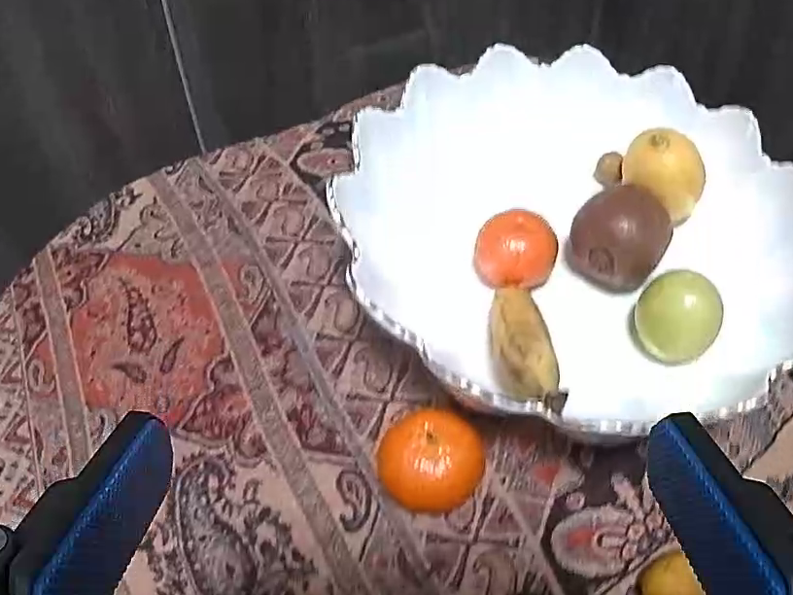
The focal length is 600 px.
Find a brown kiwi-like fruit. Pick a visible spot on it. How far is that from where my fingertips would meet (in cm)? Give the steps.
Where the fingertips would meet: at (407, 404), depth ≈ 13.1 cm
Brown kiwi-like fruit: at (617, 234), depth ≈ 30.6 cm
Ahead = object depth − fingertip depth = 30.6 − 13.1 = 17.5 cm
Right of the fingertips ≈ 11.2 cm
Down from the fingertips ≈ -4.2 cm
Distance = √(ahead² + right² + down²) = √(17.5² + 11.2² + (-4.2)²) = 21.2 cm
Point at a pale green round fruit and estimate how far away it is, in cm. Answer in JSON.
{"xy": [676, 315], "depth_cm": 27.6}
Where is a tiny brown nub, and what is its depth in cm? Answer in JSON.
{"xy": [605, 166], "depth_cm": 38.3}
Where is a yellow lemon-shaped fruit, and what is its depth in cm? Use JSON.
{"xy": [665, 173], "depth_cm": 32.9}
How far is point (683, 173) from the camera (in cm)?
32.8
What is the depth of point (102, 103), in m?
0.404
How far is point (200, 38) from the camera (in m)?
0.415
